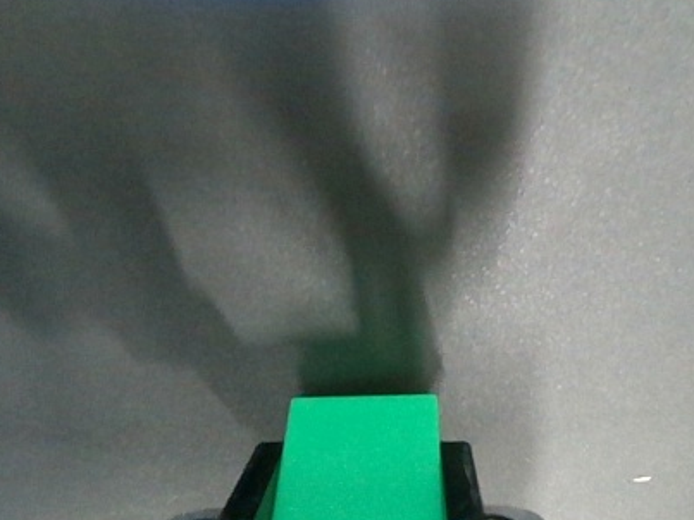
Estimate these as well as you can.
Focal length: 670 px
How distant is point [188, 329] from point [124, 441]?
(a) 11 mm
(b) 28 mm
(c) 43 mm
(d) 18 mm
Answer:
c
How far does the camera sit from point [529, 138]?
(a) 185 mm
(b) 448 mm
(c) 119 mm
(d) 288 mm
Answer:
c
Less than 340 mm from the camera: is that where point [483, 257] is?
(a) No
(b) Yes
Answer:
b
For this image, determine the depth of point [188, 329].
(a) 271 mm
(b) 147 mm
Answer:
b
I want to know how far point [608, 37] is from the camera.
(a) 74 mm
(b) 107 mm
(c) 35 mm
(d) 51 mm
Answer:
b
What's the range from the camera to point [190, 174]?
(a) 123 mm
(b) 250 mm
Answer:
a
